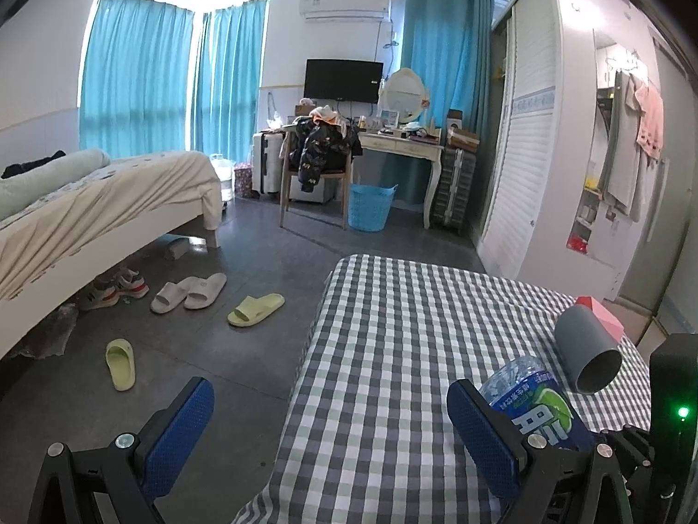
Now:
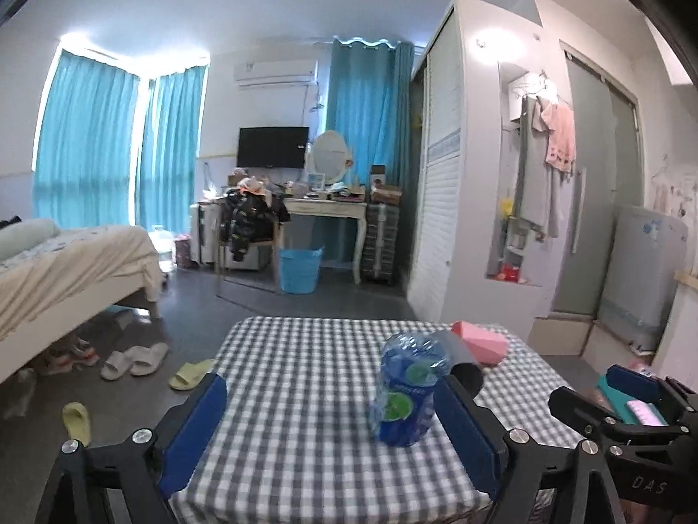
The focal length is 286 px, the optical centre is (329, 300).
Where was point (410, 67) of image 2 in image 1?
[490, 17]
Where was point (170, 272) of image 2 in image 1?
[228, 201]
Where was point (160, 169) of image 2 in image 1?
[219, 99]
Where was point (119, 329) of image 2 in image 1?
[172, 259]
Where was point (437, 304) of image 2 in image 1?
[513, 263]
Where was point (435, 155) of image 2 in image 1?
[520, 109]
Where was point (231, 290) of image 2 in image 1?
[295, 222]
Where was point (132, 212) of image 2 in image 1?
[188, 141]
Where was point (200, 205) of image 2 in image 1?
[263, 134]
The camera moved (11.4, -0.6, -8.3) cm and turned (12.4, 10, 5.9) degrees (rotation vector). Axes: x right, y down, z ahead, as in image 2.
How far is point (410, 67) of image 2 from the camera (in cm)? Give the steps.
Same point in image 1: (490, 17)
Lens distortion: too large to triangulate
Depth by eye ≈ 201.9 cm
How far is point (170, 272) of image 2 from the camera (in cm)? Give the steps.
Same point in image 1: (228, 201)
Lens distortion: too large to triangulate
Depth by eye ≈ 246.1 cm
